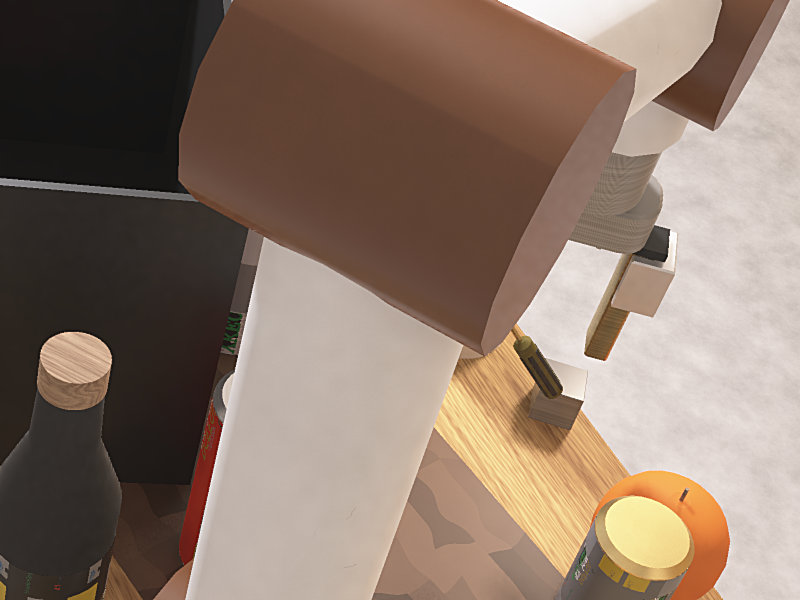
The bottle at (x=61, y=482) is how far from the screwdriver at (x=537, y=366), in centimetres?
31.2
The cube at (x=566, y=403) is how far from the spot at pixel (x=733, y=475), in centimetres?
102.6
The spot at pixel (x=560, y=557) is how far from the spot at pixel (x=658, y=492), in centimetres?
8.2
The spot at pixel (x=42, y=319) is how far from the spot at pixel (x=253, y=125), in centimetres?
43.7
